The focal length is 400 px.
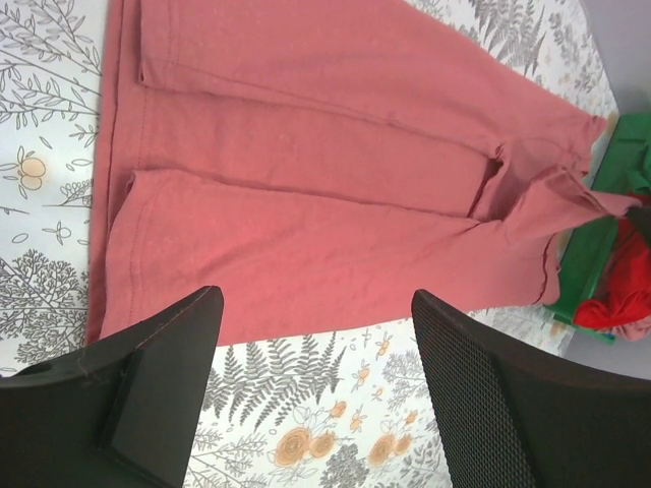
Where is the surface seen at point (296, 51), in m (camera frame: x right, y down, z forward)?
(-0.014, -0.132, 0.267)

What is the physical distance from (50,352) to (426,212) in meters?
0.32

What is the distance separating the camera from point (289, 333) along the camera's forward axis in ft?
1.07

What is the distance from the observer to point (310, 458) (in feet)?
1.29

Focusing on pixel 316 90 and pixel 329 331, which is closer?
pixel 316 90

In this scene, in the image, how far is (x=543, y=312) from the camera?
662mm

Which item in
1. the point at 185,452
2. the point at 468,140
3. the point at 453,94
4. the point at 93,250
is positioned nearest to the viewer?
the point at 185,452

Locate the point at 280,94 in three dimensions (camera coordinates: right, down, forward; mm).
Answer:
(-25, -101, 261)

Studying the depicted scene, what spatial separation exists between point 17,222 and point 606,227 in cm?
72.7

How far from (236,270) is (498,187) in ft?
1.09

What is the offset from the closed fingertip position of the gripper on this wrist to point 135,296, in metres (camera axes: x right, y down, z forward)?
(-0.109, 0.012, 0.092)

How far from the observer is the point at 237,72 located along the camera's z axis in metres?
0.24

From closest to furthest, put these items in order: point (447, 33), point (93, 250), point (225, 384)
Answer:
point (93, 250)
point (225, 384)
point (447, 33)

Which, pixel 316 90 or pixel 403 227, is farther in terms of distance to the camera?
pixel 403 227

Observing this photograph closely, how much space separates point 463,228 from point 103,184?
351 millimetres

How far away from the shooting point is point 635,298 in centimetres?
56.3

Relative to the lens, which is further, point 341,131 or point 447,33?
point 447,33

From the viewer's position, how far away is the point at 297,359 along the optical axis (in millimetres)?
346

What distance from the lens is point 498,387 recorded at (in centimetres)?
7.7

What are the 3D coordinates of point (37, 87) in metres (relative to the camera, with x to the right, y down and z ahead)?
(-0.137, -0.078, 0.193)

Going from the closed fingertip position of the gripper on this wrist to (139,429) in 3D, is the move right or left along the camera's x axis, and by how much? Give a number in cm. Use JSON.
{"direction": "left", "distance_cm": 3.7}

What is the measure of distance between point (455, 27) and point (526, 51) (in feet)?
0.44

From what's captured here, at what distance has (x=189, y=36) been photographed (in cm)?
22.0

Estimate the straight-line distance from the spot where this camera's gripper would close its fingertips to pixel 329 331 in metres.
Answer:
0.21

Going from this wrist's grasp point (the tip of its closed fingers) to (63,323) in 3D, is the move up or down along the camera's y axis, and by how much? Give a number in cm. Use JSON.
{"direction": "down", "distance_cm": 2.6}

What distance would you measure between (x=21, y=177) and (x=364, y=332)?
30.0 centimetres

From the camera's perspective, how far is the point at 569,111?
512 millimetres
